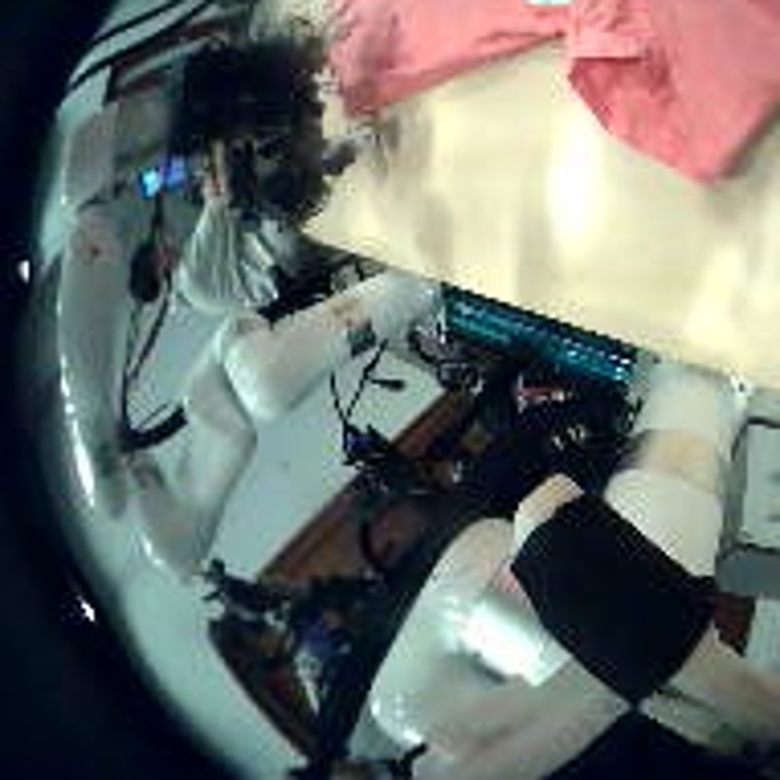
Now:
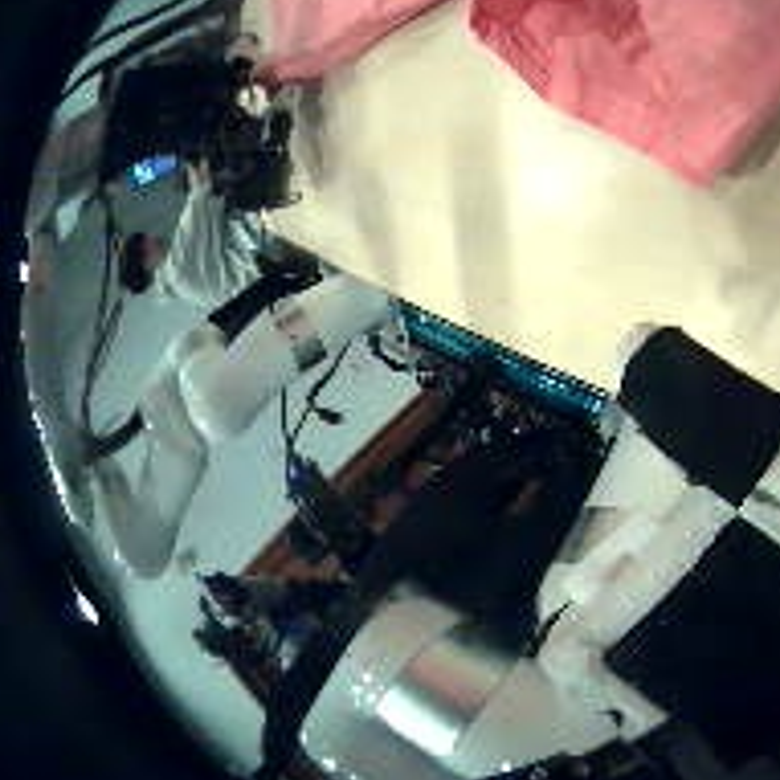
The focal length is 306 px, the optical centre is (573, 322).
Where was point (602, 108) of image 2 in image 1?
[644, 137]
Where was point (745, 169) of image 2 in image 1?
[735, 175]
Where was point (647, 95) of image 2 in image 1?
[673, 129]
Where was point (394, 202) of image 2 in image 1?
[460, 203]
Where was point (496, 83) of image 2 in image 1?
[561, 114]
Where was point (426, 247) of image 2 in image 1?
[488, 239]
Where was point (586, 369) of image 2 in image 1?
[622, 333]
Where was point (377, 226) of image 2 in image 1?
[439, 224]
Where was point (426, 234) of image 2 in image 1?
[489, 229]
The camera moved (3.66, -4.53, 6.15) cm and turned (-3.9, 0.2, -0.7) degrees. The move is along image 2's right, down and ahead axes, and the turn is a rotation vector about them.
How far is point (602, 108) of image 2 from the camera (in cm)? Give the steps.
Same point in image 1: (644, 137)
Lens distortion: too large to triangulate
Depth ≈ 12.7 cm
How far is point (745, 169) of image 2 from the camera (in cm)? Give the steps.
Same point in image 1: (735, 175)
Lens distortion: too large to triangulate
Depth ≈ 12.0 cm
